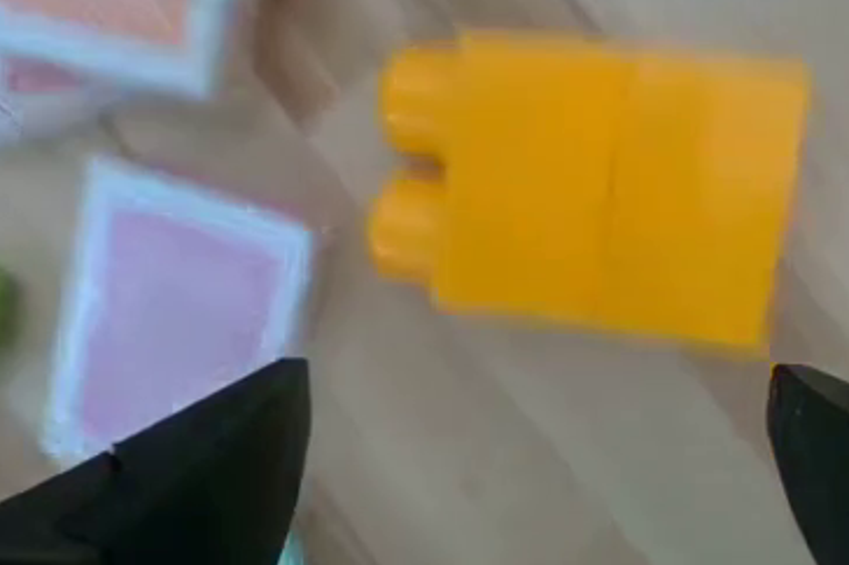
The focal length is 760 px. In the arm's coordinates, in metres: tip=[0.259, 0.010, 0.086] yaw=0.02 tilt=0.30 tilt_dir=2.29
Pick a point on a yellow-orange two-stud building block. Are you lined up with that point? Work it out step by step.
Yellow-orange two-stud building block: pixel (598, 213)
Going straight down, the gripper lands at: (575, 306)
Offset right in the picture ≈ 0.004 m
Offset up in the picture ≈ 0.021 m
Picture right, in the arm's axes = (cos(yaw), sin(yaw)) = (cos(0.02), sin(0.02)) = (1.000, 0.020)
Picture up, in the arm's axes = (-sin(yaw), cos(yaw)) = (-0.020, 1.000)
Move = offset right · picture right + offset up · picture up = 0.004 · (1.000, 0.020) + 0.021 · (-0.020, 1.000) = (0.004, 0.021) m
Goal = tip + move = (0.259, 0.010) + (0.004, 0.021) = (0.263, 0.031) m
Length of the move = √(0.004² + 0.021²) = 0.021 m
Lined up (within 0.02 m)? 0.021 ≥ 0.02, so no
